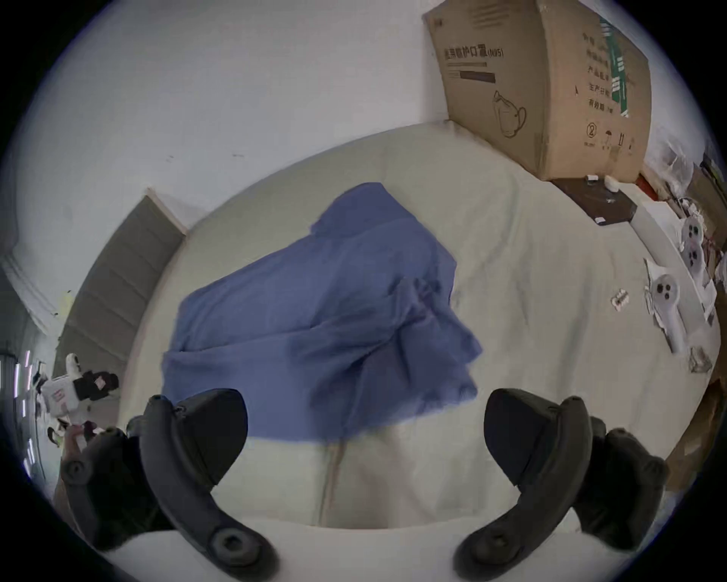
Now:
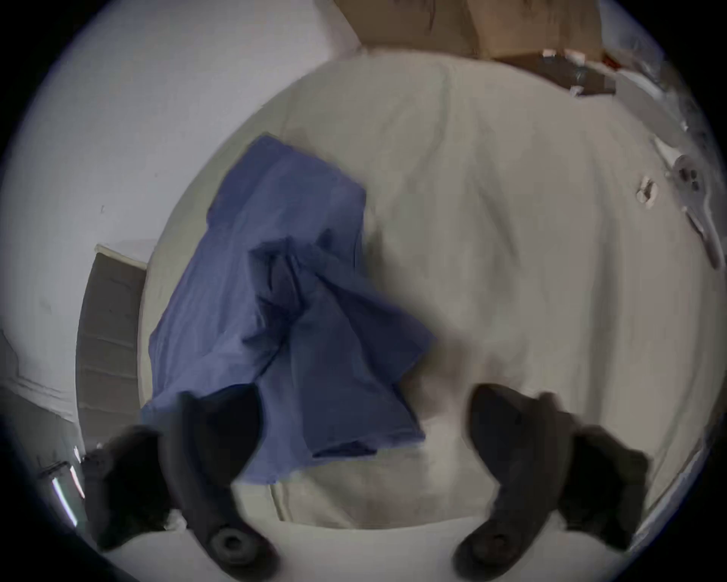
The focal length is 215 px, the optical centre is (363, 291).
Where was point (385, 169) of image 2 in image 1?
[466, 253]
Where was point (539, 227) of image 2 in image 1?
[543, 312]
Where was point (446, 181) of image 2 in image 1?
[500, 274]
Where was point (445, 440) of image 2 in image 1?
[474, 418]
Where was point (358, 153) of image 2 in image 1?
[449, 234]
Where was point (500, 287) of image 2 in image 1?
[517, 338]
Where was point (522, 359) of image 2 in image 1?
[522, 377]
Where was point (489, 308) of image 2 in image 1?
[509, 348]
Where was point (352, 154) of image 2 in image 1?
[445, 233]
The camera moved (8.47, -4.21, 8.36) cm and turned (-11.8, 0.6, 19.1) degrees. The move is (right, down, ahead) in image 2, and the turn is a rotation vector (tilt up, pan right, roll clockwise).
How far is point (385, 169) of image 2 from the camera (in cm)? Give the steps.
Same point in image 1: (466, 253)
Lens distortion: too large to triangulate
Estimated depth ~ 16.5 cm
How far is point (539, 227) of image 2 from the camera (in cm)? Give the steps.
Same point in image 1: (543, 312)
Lens distortion: too large to triangulate
Estimated depth ~ 10.2 cm
